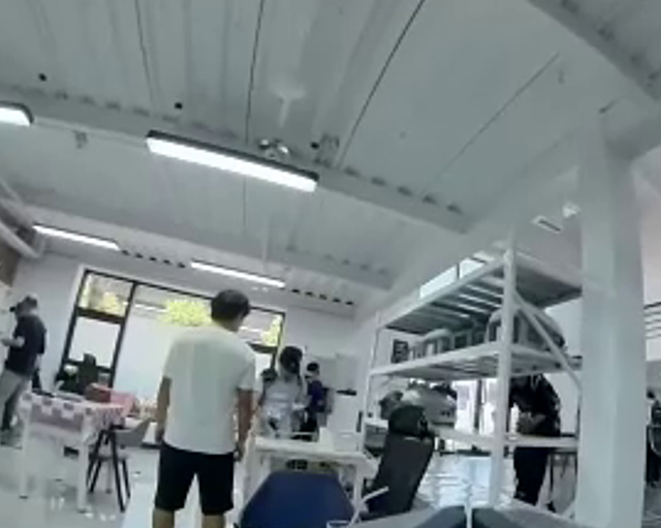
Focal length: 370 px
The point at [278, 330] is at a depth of six hundred six centimetres.
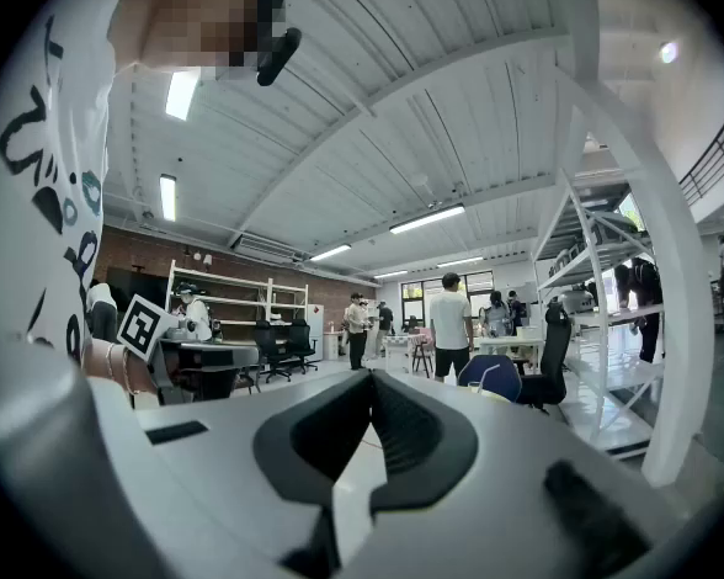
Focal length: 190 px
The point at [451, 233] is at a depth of three hundred seventy-eight centimetres.
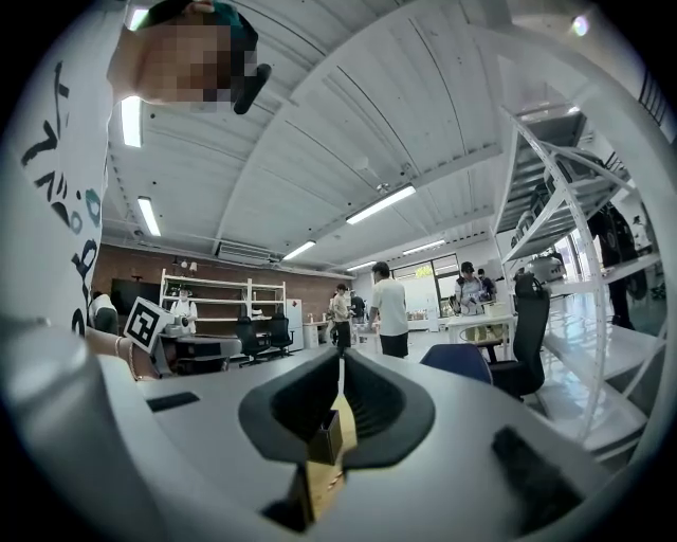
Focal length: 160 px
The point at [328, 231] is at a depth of three hundred forty-six centimetres.
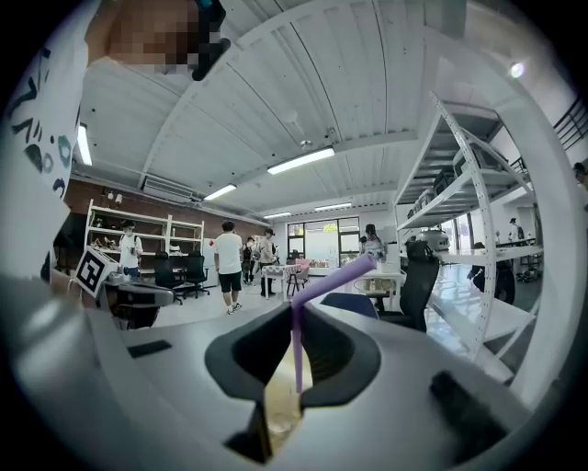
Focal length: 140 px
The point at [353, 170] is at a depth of three hundred one centimetres.
